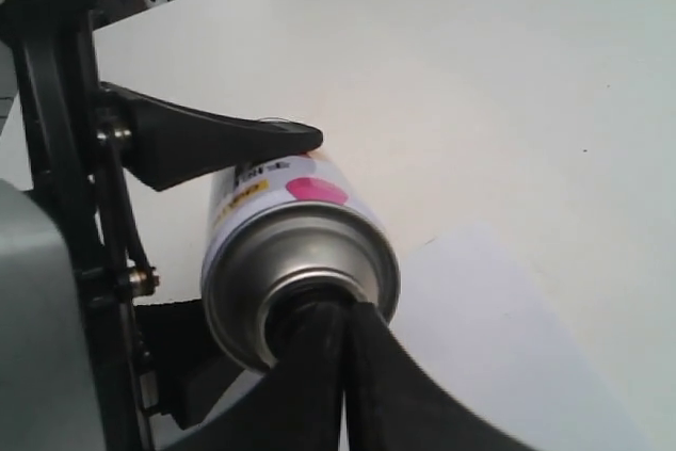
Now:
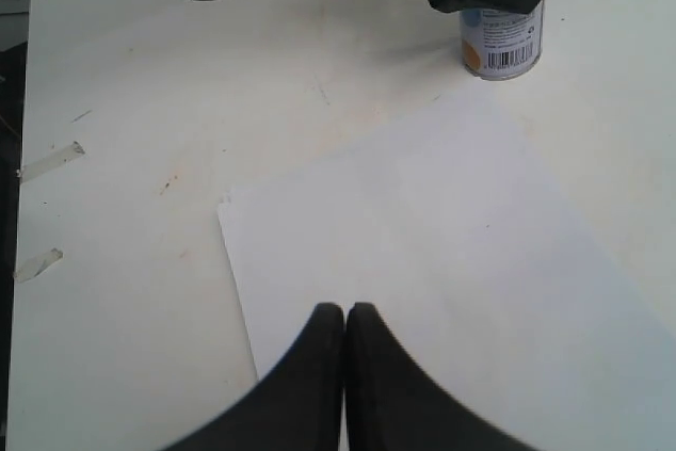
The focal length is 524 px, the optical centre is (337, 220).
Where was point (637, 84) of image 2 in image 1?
out of view
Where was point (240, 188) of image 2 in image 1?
hidden
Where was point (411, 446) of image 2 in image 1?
on the gripper
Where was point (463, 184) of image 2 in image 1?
[473, 361]
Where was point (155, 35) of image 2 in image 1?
hidden
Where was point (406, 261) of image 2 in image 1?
out of view
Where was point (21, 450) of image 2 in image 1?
out of view
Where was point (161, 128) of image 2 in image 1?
hidden
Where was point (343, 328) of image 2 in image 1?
on the gripper
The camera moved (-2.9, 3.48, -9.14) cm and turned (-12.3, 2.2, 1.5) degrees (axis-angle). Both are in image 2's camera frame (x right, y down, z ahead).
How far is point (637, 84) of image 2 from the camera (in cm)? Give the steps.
In image 1: out of view, so can't triangulate
Depth by eye ≈ 37.0 cm
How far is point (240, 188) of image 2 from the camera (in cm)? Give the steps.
In image 1: hidden, so can't triangulate
Depth by eye ≈ 41.5 cm
